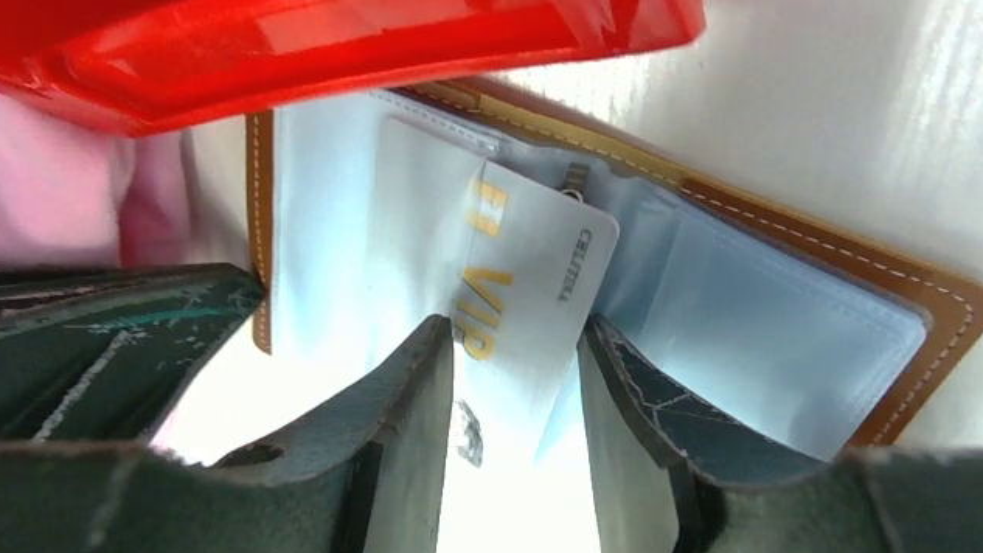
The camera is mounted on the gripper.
the card holder near (816, 358) left-right relation to gripper: right
